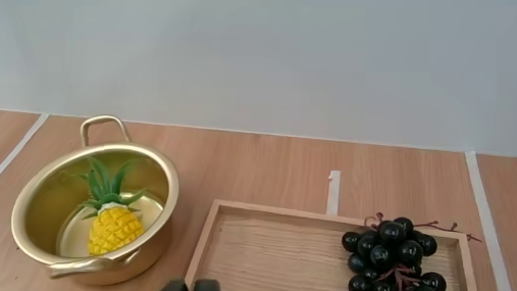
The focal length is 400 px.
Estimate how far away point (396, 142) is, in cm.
51.5
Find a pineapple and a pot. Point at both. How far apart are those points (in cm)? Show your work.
Pineapple: at (117, 227), depth ≈ 38.3 cm
Pot: at (49, 227), depth ≈ 42.8 cm
Offset across the image ≈ 8.9 cm
Depth offset = 42.8 − 38.3 = 4.5 cm
Straight-line distance = √(offset across the image² + depth offset²) = √(8.9² + 4.5²) = 10.0 cm
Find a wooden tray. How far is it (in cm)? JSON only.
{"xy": [276, 259], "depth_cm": 40.3}
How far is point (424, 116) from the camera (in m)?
0.48
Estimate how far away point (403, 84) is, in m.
0.45
